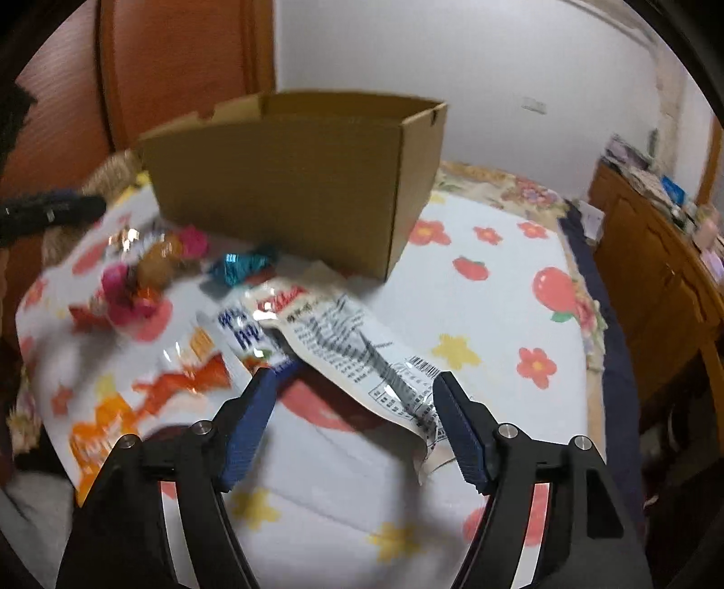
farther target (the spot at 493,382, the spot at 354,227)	The spot at 354,227
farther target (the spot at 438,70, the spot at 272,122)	The spot at 438,70
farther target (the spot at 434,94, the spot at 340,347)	The spot at 434,94
